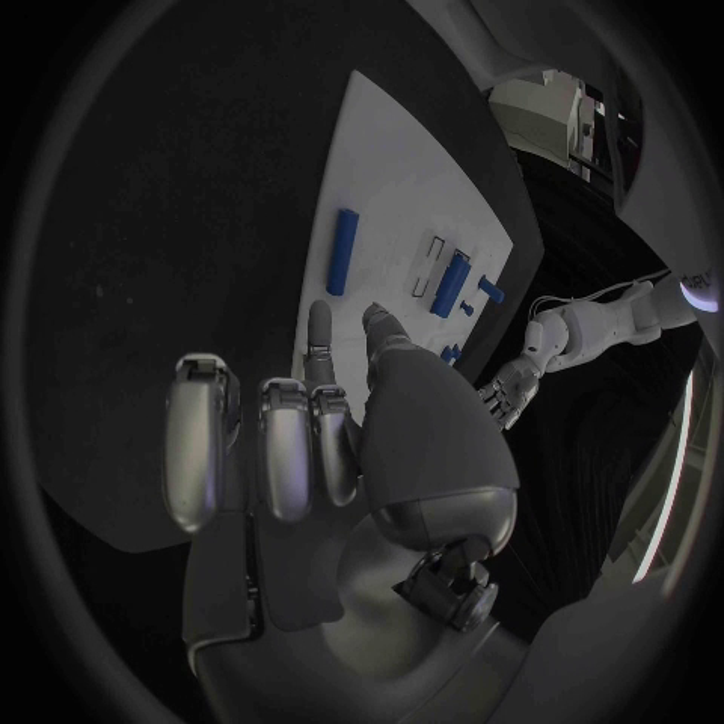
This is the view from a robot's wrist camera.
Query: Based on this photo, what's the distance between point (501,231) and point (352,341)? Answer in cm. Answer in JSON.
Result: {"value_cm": 29.4}
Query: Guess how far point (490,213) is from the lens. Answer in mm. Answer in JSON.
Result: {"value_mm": 222}
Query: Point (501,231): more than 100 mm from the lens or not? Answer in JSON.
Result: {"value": true}
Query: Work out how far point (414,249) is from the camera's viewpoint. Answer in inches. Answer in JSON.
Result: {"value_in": 7.4}
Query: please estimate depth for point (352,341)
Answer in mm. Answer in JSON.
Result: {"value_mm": 205}
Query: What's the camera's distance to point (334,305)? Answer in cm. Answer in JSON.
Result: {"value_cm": 17.1}
